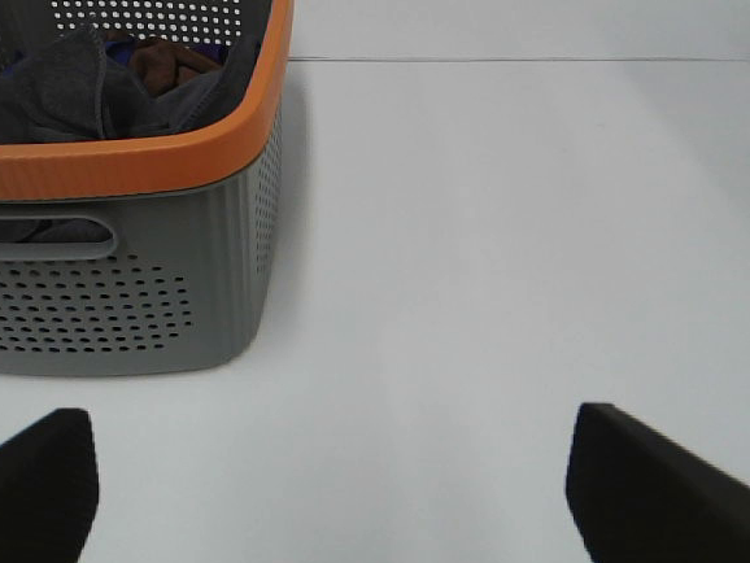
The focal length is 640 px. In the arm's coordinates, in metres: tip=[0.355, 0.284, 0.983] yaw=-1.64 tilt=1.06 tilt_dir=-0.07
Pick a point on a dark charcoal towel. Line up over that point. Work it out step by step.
Dark charcoal towel: pixel (62, 91)
Spot straight below the gripper: below the picture
Gap right in the picture ~ -0.178 m
Gap up in the picture ~ 0.328 m
Picture right, in the arm's axes = (cos(yaw), sin(yaw)) = (cos(-1.64), sin(-1.64)) = (-0.069, -0.998)
Picture up, in the arm's axes = (-sin(yaw), cos(yaw)) = (0.998, -0.069)
Move = gap right * picture right + gap up * picture up = -0.178 * (-0.069, -0.998) + 0.328 * (0.998, -0.069) = (0.340, 0.155) m
New position = tip + move = (0.355, 0.284) + (0.340, 0.155) = (0.695, 0.439) m
Length of the move = sqrt(0.340**2 + 0.155**2) = 0.374 m
Lined up already (within 0.02 m)? 0.374 >= 0.02, so no
